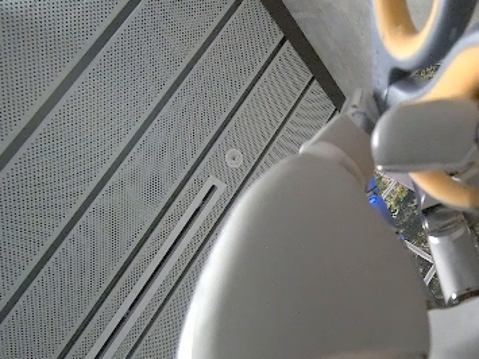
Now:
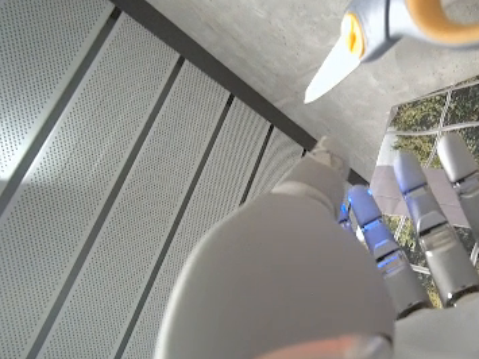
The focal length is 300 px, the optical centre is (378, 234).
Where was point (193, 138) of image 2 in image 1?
[196, 21]
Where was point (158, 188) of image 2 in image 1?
[146, 63]
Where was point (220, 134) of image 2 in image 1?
[227, 27]
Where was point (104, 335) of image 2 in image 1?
[59, 201]
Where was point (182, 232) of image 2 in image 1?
[164, 121]
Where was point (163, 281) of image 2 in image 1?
[134, 165]
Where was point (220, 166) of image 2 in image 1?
[219, 63]
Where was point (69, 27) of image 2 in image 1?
out of view
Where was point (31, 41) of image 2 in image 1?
out of view
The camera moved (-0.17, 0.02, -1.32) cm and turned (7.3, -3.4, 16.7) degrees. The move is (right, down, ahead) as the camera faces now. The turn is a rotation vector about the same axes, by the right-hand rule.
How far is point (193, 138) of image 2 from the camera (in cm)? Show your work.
In image 1: (196, 21)
Lens distortion: small, but non-square pixels can throw off triangulation
Estimated depth ≈ 116.6 cm
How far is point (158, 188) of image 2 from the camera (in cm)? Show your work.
In image 1: (146, 63)
Lens distortion: small, but non-square pixels can throw off triangulation
Estimated depth ≈ 108.3 cm
